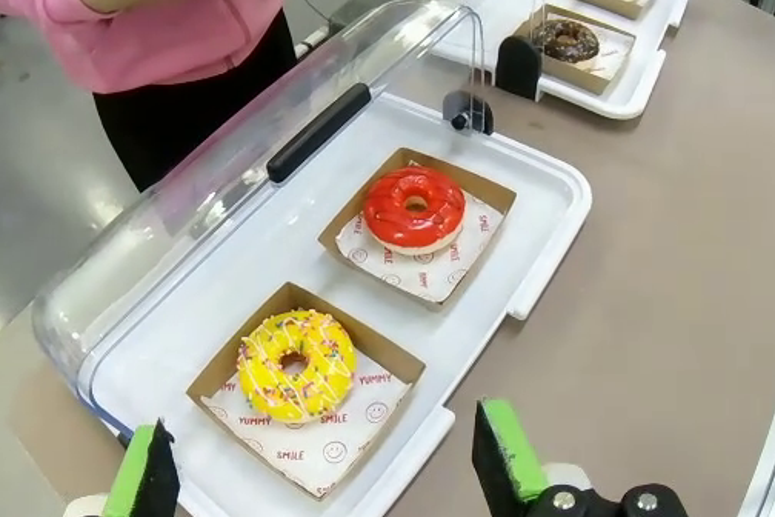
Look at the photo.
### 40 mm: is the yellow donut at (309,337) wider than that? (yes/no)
yes

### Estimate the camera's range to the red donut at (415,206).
Approximately 0.524 m.

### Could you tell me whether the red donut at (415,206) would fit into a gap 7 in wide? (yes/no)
yes

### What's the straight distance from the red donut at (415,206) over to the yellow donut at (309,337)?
I'd say 0.176 m.

